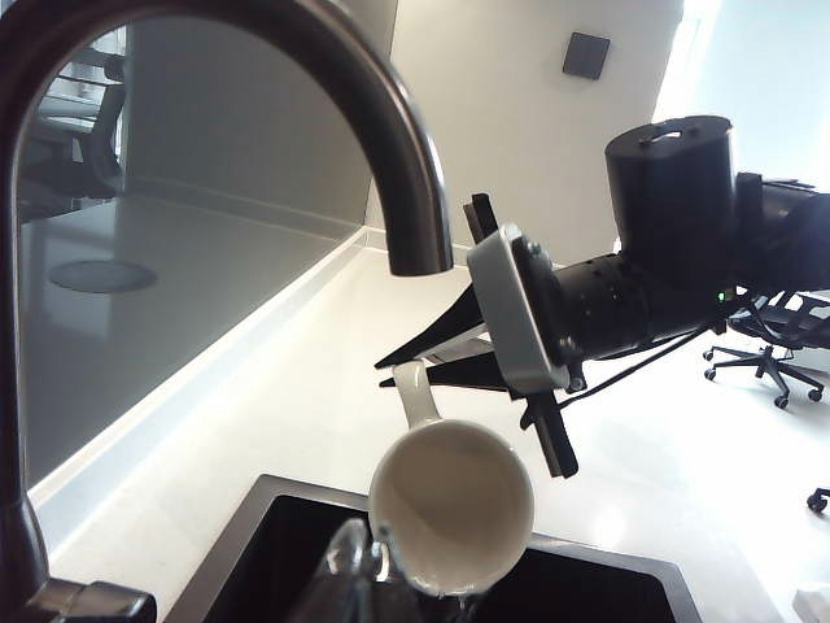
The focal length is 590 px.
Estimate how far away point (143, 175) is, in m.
0.493
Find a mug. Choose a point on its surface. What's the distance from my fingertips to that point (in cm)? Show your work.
Where the fingertips would meet: at (368, 549), depth ≈ 9.5 cm
Mug: at (450, 492), depth ≈ 32.7 cm
Forward = object depth - fingertip depth = 32.7 - 9.5 = 23.2 cm
Right of the fingertips ≈ 2.3 cm
Down from the fingertips ≈ 6.2 cm
Distance = √(forward² + right² + down²) = √(23.2² + 2.3² + 6.2²) = 24.1 cm
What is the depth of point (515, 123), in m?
1.324
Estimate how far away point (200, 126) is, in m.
0.571
